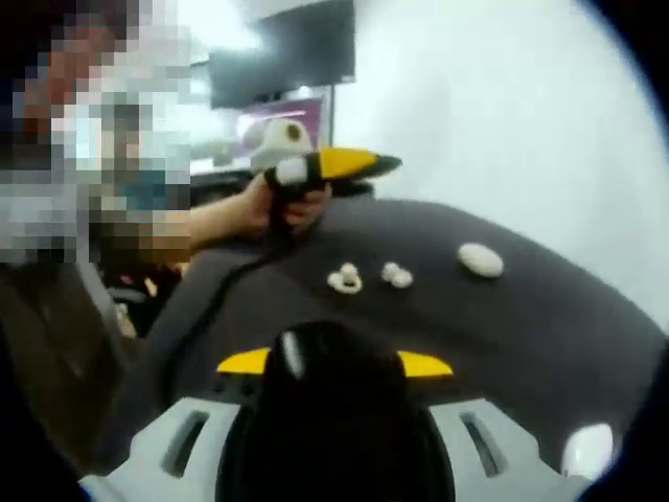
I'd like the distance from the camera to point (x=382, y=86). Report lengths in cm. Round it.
About 98 centimeters.
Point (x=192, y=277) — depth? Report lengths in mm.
About 207 millimeters.
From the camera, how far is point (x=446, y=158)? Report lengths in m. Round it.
About 0.71 meters.
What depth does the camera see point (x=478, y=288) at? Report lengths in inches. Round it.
About 8 inches.
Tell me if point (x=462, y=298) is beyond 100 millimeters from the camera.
Yes.
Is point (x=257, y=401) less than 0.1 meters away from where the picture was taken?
Yes.
